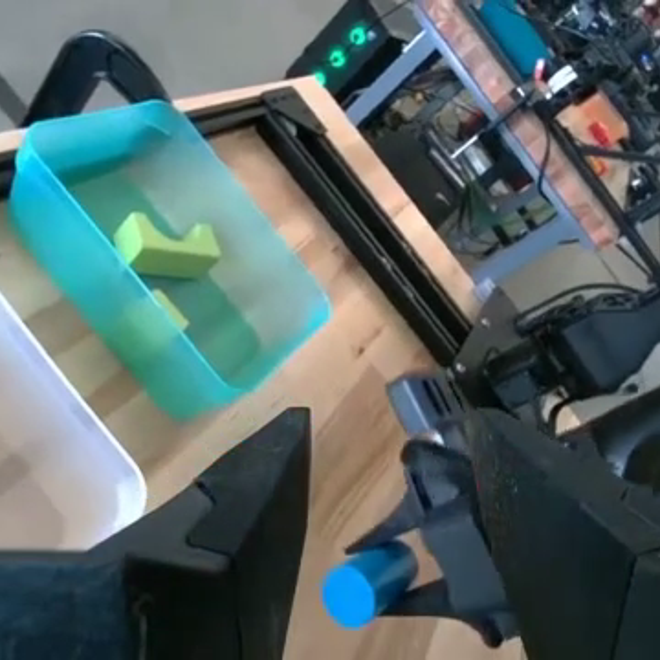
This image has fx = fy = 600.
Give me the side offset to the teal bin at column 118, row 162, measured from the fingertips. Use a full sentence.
Measured left/right from the fingertips, the teal bin sits 6.8 in to the left.
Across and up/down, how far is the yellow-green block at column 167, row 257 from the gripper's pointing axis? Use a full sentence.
The alignment correction needed for the yellow-green block at column 167, row 257 in the end effector's frame is 5.1 in to the left and 1.1 in down.
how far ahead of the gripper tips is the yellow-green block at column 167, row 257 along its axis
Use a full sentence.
The approach-axis offset between the TCP and the yellow-green block at column 167, row 257 is 11.2 in.
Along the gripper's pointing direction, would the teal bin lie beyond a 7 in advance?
yes
